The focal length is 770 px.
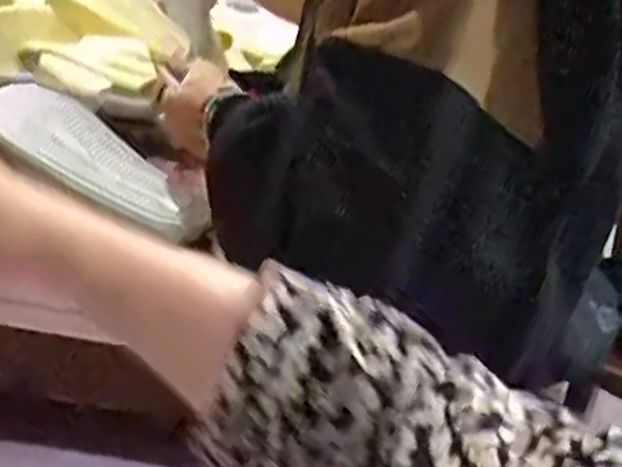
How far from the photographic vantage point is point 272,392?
33.8 cm

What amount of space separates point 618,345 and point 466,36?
108.2 centimetres

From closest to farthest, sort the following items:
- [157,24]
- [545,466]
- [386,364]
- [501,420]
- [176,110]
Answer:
[545,466], [501,420], [386,364], [176,110], [157,24]

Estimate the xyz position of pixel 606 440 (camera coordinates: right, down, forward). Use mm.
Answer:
(102, 71, 265)

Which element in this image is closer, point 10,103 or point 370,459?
point 370,459

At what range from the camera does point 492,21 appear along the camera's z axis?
0.519 meters

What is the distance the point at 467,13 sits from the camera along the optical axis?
55.8cm

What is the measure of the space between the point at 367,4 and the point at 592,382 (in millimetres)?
1133

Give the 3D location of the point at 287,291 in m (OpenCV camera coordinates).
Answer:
(-0.011, 0.027, 0.359)

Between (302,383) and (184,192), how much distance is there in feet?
1.643

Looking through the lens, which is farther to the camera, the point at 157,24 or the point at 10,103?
the point at 157,24

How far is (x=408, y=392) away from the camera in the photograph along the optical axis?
34.0 cm

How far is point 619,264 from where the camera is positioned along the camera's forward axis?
158.8 cm

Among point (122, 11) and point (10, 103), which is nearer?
point (10, 103)

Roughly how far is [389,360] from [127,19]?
1.044m

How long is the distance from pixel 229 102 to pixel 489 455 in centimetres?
50.5

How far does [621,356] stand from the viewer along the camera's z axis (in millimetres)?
1472

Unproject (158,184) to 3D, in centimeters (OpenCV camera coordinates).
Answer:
(-15.9, -5.1, 80.5)

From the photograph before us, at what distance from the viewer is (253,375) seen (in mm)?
338

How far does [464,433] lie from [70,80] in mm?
891

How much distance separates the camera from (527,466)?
10.66 inches

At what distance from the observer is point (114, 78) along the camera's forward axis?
3.420ft

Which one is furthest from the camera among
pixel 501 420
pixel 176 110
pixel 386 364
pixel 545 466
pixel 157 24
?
pixel 157 24
